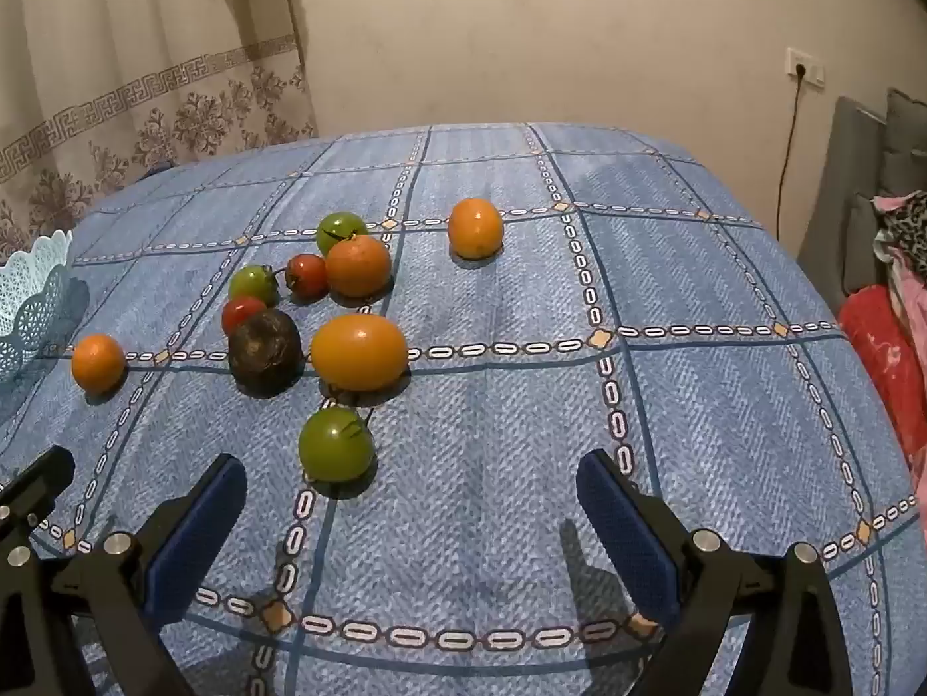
For reaching the smooth oval orange fruit located at 475,222, does the green tomato located at 334,438 go up or down in the picture?
(A) down
(B) up
Answer: B
Versus the green tomato located at 334,438, is the smooth oval orange fruit located at 475,222 further right or further left in the image?
(A) left
(B) right
Answer: B
Is the width of the green tomato located at 334,438 small enough for fingers that open to 5.6 cm?
(A) No
(B) Yes
Answer: B
Against the green tomato located at 334,438 as a reference, what is the depth of the smooth oval orange fruit located at 475,222 relative to the camera? Pick farther or closer.
(A) closer
(B) farther
Answer: B
Would a finger opening of 1 cm be too small for the smooth oval orange fruit located at 475,222?
(A) Yes
(B) No
Answer: A
